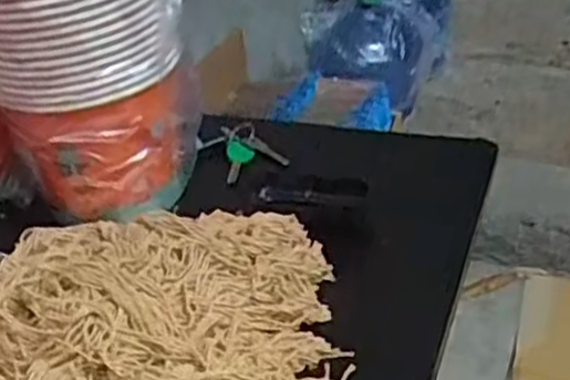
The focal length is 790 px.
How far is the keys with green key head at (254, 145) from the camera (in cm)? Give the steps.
Edge pixels: (227, 182), (289, 161)
Physical size ≈ 6.6 cm
Size in pixels = sqrt((289 - 227)^2 + (182 - 161)^2) = 65 px
Distance = focal length * physical size / size in pixels = 790 * 6.6 / 65 = 80.2 cm
